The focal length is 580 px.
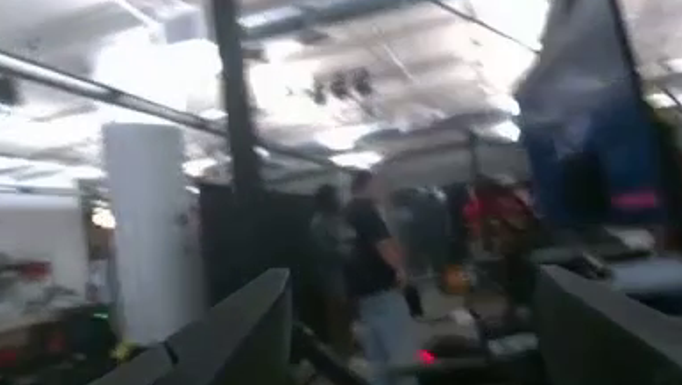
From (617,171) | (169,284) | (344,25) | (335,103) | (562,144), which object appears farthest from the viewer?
(335,103)

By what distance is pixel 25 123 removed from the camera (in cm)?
472.9

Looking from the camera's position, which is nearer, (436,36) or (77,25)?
(77,25)

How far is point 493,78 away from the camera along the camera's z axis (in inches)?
191.01

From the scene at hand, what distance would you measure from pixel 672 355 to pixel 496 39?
4903 millimetres

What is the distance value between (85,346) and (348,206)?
1930 mm

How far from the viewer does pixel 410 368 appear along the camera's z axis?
1.083 meters

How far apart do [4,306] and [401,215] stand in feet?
9.276

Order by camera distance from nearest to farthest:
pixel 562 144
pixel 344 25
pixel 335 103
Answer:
1. pixel 562 144
2. pixel 344 25
3. pixel 335 103

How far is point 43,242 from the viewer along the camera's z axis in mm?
4885

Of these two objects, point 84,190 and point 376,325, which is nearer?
point 376,325

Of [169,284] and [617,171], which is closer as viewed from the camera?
[617,171]

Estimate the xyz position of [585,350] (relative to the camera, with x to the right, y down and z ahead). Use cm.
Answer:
(3.7, 2.4, 8.6)

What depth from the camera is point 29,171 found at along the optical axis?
4.836 meters

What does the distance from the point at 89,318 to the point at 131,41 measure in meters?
1.931

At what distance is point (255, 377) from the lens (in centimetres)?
8.0

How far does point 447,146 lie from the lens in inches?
191.84

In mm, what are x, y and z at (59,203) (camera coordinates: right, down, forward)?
(-2449, 92, 5064)

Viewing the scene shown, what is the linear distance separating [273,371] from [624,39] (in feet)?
3.710

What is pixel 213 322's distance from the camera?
0.081 meters

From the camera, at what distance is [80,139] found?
15.974 feet

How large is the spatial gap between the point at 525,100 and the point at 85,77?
379.9 centimetres

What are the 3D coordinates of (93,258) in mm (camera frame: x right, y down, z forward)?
(-2182, 578, 5124)
